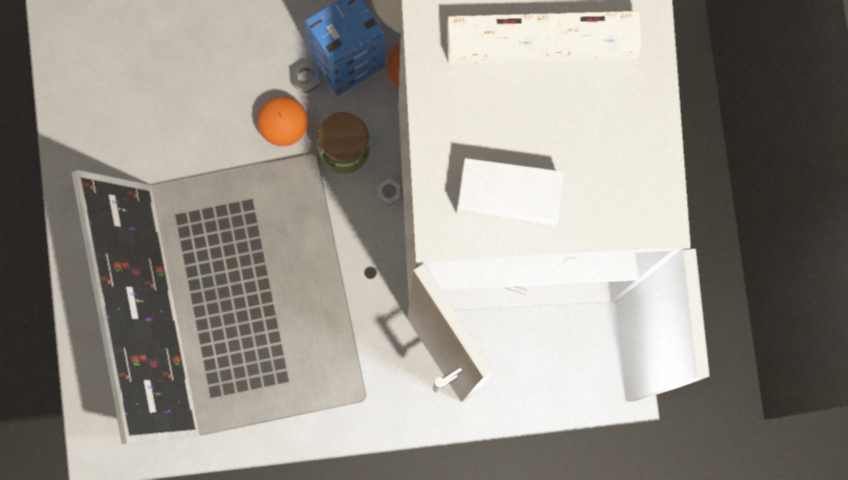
the jar at x=343, y=142 camera distance - 247 cm
the nut at x=394, y=186 camera distance - 255 cm
the box at x=543, y=37 camera distance - 196 cm
point x=198, y=295 camera distance - 253 cm
point x=121, y=135 camera distance - 257 cm
point x=360, y=39 camera distance - 239 cm
point x=769, y=32 depth (from camera) - 281 cm
line length the nut at x=394, y=186 to point x=198, y=295 - 31 cm
